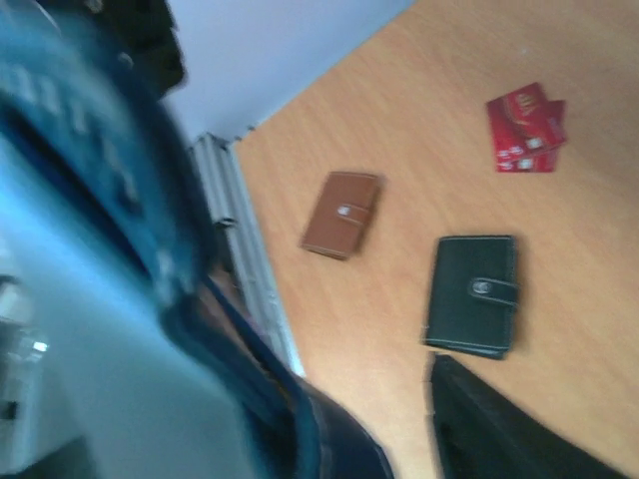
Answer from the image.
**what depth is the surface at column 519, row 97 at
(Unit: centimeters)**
About 42 cm.

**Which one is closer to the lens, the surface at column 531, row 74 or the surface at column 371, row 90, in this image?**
The surface at column 531, row 74.

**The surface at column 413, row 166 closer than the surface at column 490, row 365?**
Nope.

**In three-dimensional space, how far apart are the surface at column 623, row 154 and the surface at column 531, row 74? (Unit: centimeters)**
About 14 cm.

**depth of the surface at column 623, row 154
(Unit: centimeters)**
About 35 cm.

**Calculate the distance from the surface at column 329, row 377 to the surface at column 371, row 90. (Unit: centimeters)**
About 38 cm.

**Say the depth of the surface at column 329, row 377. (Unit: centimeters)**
About 41 cm.

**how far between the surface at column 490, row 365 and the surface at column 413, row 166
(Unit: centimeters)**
About 23 cm.

